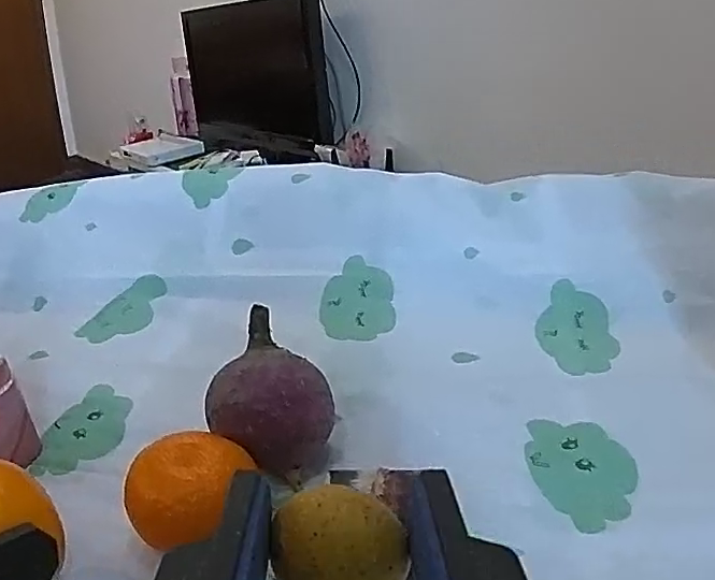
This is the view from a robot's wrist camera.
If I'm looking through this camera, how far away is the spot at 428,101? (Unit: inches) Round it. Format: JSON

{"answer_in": 65}

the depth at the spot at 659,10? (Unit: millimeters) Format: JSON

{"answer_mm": 1092}

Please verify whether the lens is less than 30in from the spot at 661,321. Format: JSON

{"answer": true}

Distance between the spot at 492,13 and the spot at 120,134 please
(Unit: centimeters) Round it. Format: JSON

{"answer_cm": 255}

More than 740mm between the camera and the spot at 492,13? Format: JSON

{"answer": true}

